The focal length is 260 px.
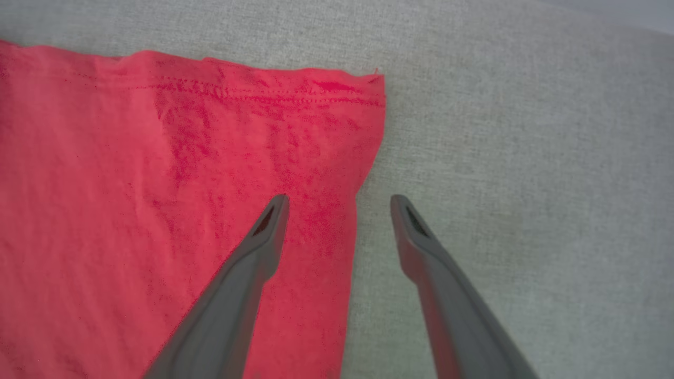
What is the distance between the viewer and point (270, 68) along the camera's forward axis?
142 mm

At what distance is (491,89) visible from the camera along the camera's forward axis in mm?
144

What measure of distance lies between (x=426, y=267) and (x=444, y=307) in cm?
1.3

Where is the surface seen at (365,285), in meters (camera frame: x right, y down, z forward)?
(0.016, 0.054, 0.141)

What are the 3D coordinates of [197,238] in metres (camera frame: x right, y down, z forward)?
(-0.075, 0.028, 0.139)

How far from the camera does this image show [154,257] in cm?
13.9

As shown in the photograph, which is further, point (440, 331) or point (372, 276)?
point (372, 276)

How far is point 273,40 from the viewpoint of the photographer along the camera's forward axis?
0.470 ft

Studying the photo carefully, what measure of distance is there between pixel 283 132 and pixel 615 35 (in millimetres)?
216

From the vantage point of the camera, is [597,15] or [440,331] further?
[597,15]

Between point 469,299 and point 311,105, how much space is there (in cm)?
11.6

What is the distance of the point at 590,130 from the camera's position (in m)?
0.145

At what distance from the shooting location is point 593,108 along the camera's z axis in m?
0.146

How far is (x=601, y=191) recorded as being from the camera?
144mm

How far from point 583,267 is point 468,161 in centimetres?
9.4

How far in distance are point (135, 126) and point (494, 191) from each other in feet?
0.655

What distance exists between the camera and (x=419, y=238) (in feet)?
0.271

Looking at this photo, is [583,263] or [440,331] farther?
[583,263]

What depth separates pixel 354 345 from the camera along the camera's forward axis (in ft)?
0.466

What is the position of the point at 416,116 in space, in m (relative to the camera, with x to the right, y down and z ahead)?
(0.044, -0.039, 0.142)

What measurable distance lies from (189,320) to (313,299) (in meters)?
0.088
